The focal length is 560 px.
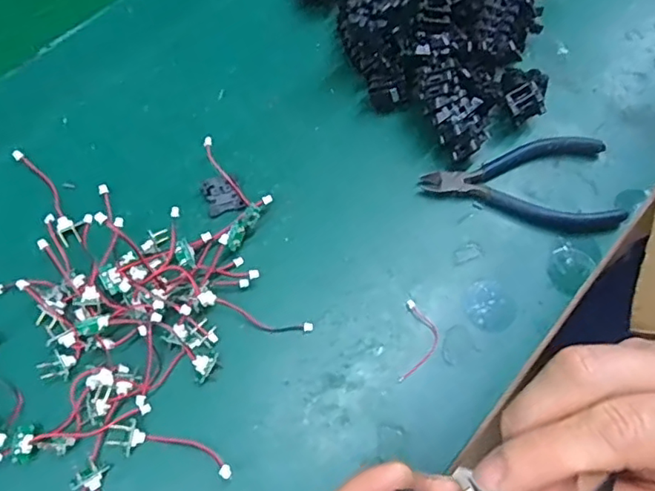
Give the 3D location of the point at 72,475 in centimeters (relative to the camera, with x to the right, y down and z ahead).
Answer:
(-11.6, 10.4, 26.0)

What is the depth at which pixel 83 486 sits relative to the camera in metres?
0.26

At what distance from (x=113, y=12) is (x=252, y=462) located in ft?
1.01

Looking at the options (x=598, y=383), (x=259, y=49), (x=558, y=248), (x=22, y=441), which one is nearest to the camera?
(x=598, y=383)

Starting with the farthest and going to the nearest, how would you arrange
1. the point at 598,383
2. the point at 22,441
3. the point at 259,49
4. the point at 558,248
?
the point at 259,49, the point at 558,248, the point at 22,441, the point at 598,383

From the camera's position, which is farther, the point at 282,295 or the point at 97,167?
the point at 97,167

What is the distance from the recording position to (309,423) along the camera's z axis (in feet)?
0.91

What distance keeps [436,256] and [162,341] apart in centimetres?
15.5

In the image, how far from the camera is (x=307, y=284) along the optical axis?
0.31 metres

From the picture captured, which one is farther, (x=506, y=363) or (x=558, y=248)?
(x=558, y=248)

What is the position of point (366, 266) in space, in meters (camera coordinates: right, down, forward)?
(0.022, 0.012, 0.315)

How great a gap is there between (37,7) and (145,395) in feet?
3.82

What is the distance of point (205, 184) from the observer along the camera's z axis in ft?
1.07

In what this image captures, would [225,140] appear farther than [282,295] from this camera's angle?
Yes

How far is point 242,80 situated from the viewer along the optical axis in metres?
0.37

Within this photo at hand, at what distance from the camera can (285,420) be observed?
278 millimetres

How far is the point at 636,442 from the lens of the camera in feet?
0.54

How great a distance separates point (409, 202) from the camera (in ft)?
1.09

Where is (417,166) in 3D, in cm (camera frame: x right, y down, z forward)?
(5.5, -4.9, 34.4)

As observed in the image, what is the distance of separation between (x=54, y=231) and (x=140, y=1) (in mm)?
181

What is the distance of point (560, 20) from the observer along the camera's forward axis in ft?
1.31

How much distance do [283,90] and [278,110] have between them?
0.055 feet

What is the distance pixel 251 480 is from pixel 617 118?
0.32 m
